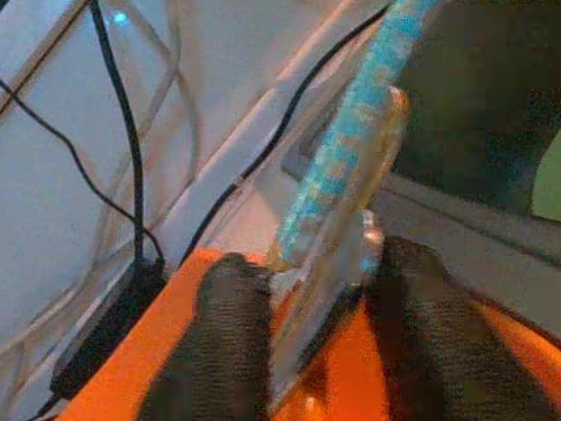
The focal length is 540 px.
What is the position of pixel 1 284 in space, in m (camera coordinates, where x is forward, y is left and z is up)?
(0.451, 0.242, -0.065)

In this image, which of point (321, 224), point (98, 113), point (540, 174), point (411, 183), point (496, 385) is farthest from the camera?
point (98, 113)

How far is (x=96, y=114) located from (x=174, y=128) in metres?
0.065

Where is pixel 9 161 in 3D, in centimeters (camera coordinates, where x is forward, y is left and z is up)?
(42.7, 22.0, 3.9)

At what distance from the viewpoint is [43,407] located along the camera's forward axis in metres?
0.454

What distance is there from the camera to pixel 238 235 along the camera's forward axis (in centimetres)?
39.7

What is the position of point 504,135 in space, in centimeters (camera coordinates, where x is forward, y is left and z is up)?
(40.3, -17.0, 5.7)

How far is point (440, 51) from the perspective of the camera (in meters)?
0.395

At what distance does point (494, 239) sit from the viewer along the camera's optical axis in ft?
0.586

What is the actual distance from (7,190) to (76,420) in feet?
0.895

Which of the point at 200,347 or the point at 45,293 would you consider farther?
the point at 45,293

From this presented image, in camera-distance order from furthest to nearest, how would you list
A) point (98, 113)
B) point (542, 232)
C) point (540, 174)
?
point (98, 113) → point (540, 174) → point (542, 232)

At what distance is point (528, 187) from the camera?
37.5 cm

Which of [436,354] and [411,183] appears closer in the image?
[436,354]

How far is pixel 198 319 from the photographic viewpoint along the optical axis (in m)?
0.076

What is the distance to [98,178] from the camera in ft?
1.462

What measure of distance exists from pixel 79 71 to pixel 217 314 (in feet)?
1.301

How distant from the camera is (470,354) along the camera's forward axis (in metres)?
0.065

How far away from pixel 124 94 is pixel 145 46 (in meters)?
0.066

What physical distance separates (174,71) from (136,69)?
0.099ft

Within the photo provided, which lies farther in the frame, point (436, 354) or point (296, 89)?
point (296, 89)

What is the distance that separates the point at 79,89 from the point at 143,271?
0.510ft

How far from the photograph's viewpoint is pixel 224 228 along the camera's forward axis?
43.7cm
